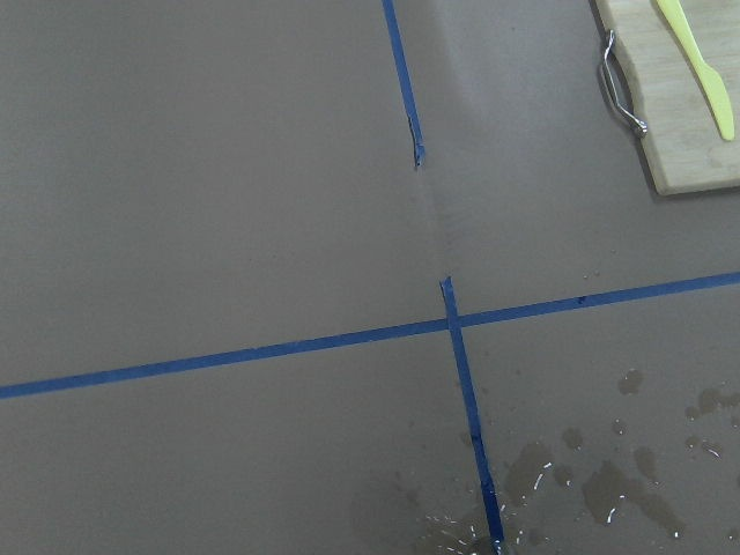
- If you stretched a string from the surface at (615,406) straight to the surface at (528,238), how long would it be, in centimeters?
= 15.8
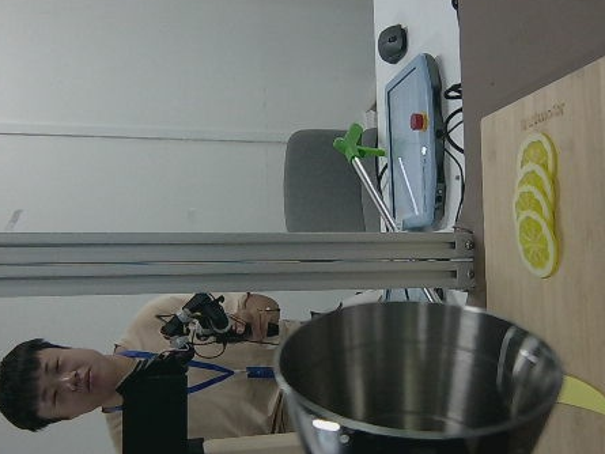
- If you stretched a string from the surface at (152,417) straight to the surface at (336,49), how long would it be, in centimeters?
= 199.1
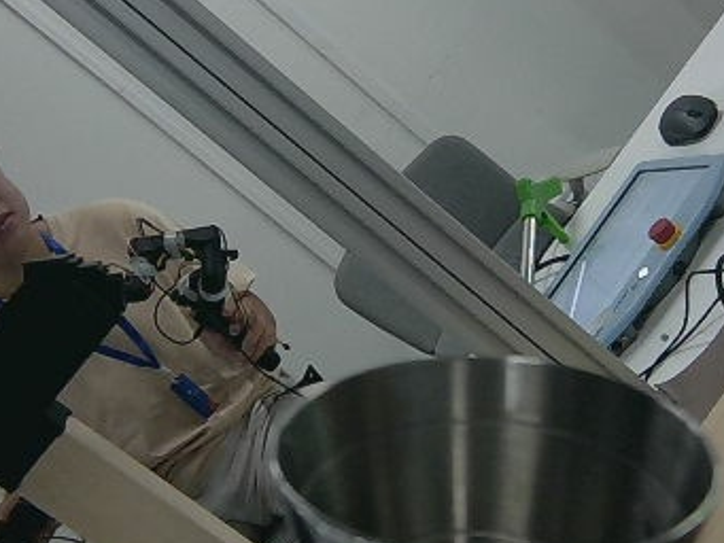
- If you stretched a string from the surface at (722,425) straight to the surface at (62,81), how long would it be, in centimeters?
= 217.2
